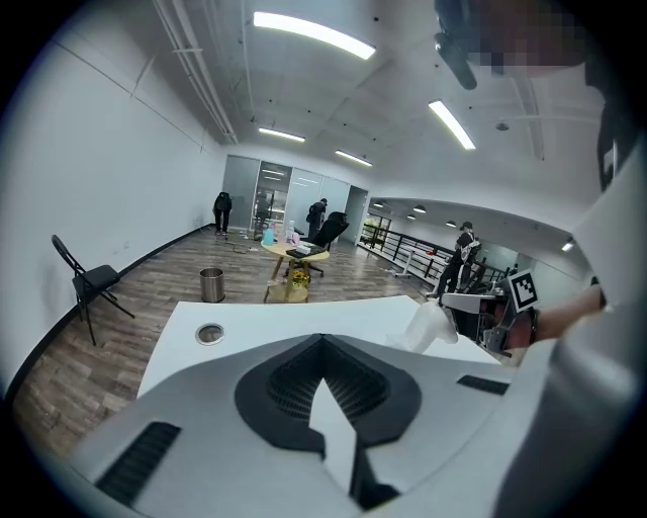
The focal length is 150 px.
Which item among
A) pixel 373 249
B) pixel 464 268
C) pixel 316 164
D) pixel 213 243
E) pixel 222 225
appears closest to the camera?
pixel 464 268

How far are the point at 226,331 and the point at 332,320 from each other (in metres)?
0.283

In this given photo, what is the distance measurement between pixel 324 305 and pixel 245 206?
5.071 meters

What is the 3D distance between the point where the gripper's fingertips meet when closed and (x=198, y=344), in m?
0.317

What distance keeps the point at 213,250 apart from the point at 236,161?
129.55 inches

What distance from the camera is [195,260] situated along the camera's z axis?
201.6cm

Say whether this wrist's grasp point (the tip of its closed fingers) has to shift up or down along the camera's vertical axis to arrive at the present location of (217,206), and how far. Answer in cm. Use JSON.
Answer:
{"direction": "up", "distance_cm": 133.0}

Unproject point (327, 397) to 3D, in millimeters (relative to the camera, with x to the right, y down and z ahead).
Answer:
(8, 250, 221)

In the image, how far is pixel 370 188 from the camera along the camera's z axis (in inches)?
220.27

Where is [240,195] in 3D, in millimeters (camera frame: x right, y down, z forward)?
(-2624, -2017, 4350)

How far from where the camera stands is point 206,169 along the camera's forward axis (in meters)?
3.130

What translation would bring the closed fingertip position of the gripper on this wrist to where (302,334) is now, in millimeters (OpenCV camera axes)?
(-57, 135, 248)

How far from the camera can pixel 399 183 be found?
14.215ft

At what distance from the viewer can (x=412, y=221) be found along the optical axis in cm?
483.5

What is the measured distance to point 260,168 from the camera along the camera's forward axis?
430.8cm

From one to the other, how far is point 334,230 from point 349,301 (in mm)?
1572

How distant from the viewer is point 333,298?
1.994m

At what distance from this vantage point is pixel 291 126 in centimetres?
388.5

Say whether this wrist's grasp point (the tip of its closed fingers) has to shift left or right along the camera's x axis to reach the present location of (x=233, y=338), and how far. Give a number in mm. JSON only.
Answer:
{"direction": "left", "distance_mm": 204}

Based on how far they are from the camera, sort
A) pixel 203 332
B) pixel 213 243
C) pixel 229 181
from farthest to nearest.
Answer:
pixel 229 181 > pixel 213 243 > pixel 203 332

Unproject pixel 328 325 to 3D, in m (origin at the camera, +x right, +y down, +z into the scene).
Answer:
(0.016, 0.187, 0.410)

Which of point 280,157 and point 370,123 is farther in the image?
point 280,157

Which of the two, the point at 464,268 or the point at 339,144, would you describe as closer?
the point at 464,268

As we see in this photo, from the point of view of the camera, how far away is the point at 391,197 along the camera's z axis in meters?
4.725

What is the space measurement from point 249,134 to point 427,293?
643.9 centimetres

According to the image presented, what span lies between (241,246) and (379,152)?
203.07 inches

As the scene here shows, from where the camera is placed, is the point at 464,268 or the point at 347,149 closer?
the point at 464,268
